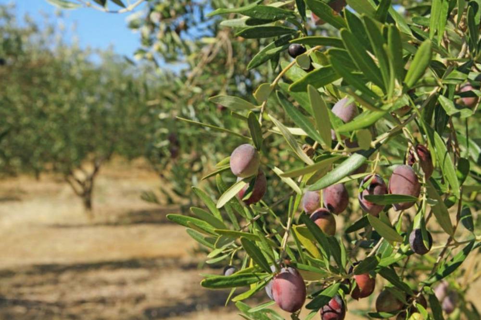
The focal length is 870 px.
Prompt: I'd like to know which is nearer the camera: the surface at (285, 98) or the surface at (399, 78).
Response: The surface at (399, 78).

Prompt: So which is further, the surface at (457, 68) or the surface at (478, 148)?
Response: The surface at (478, 148).

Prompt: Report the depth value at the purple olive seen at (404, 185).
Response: Roughly 18.8 inches.

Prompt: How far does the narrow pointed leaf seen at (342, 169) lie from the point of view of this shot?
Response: Roughly 18.2 inches.

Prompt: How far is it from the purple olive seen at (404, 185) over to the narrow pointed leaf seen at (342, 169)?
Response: Roughly 1.6 inches.

